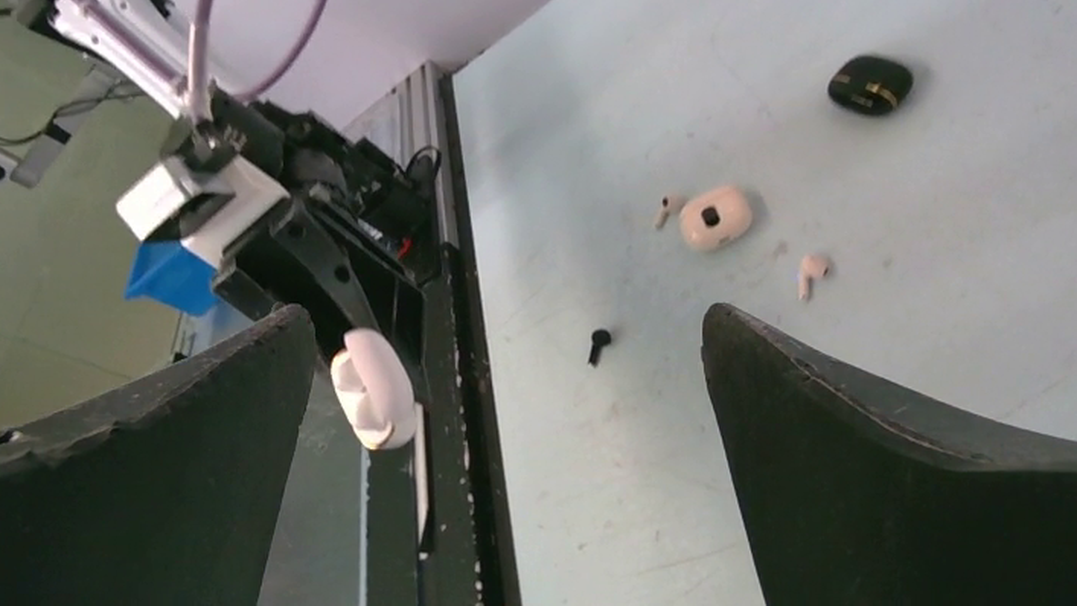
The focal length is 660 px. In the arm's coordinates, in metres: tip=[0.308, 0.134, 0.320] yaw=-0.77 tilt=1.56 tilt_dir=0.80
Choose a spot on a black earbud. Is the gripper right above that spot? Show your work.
Black earbud: pixel (599, 344)
Going straight down, the gripper lands at: (863, 572)
Error right in the picture ≈ -0.141 m
Error up in the picture ≈ 0.185 m
Picture right, in the arm's axes = (cos(yaw), sin(yaw)) = (cos(-0.77), sin(-0.77)) = (0.718, -0.696)
Picture up, in the arm's axes = (-sin(yaw), cos(yaw)) = (0.696, 0.718)
Move = error right · picture right + error up · picture up = -0.141 · (0.718, -0.696) + 0.185 · (0.696, 0.718) = (0.028, 0.231) m
Target = tip + move = (0.308, 0.134) + (0.028, 0.231) = (0.336, 0.365) m
Distance to move = √(0.028² + 0.231²) = 0.233 m
Lined up (within 0.02 m)? 0.233 ≥ 0.02, so no
